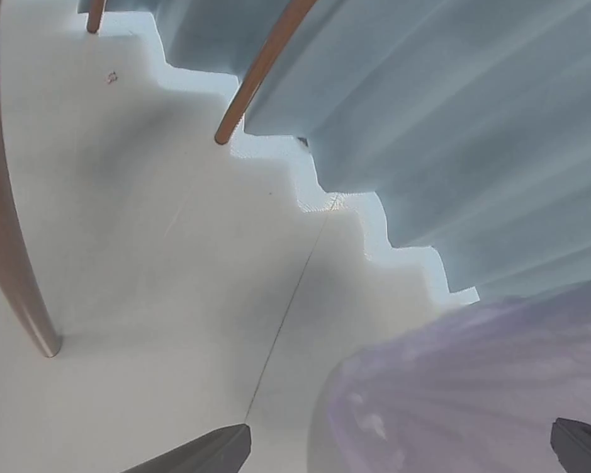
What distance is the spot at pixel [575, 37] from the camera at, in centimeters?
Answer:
The depth is 31 cm.
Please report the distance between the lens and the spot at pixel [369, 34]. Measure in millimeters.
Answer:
435 mm, roughly.
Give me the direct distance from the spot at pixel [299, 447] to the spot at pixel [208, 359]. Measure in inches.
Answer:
~8 in
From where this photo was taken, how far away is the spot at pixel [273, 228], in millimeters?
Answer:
It's 594 mm away.
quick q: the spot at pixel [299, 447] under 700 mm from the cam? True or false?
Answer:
True.
